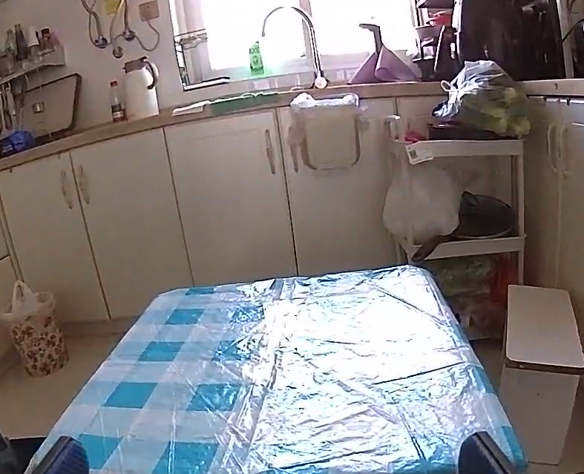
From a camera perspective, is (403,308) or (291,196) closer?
(403,308)

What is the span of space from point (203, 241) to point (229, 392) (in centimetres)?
108.1

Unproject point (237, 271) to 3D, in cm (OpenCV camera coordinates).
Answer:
(-19.0, 11.7, 157.1)

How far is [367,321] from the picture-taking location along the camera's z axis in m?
0.642

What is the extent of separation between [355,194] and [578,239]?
701mm

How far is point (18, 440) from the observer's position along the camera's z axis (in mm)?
978

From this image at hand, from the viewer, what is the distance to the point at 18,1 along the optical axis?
179.0 centimetres

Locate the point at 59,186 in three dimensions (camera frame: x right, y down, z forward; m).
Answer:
(-0.842, -0.212, 1.517)

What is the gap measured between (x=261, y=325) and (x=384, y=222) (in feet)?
2.527

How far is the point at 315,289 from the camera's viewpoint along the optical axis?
77.1cm

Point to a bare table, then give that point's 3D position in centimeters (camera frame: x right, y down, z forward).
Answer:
(281, 380), at (-1.2, 16.9, 52.2)

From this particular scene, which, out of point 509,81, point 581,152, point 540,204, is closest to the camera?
point 581,152

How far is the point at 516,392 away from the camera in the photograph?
30.78 inches

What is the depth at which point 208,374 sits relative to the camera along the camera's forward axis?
21.74 inches

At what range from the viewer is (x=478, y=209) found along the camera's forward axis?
1268mm

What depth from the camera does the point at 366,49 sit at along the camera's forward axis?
187.6 centimetres

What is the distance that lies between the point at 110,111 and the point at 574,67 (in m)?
1.857

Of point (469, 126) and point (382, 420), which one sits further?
point (469, 126)
